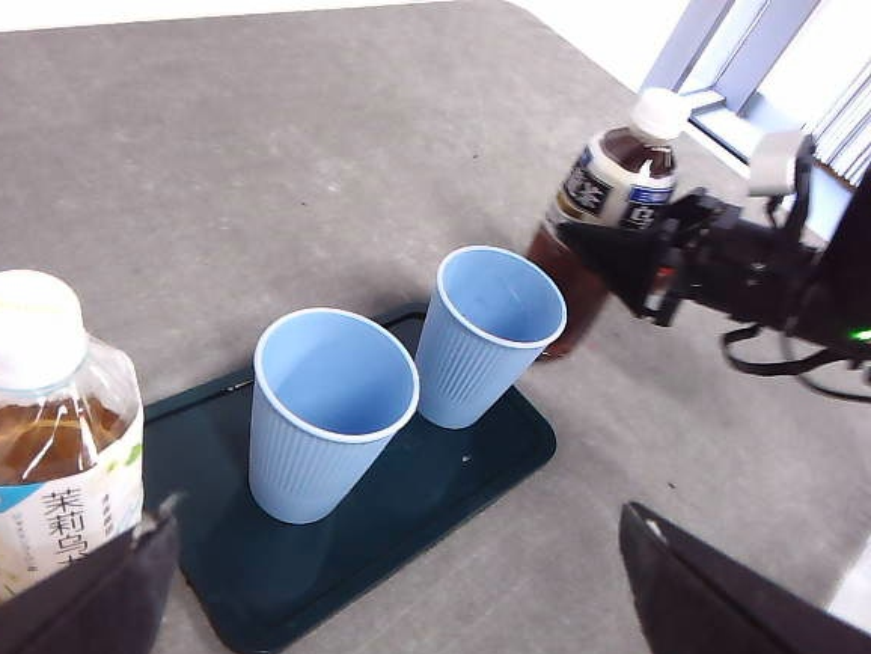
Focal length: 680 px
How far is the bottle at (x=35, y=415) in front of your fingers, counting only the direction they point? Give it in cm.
approximately 7.9 cm
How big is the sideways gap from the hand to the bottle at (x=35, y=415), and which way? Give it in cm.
left by 10.8 cm
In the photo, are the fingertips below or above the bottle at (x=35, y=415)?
below
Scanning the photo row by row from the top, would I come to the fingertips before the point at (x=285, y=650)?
yes
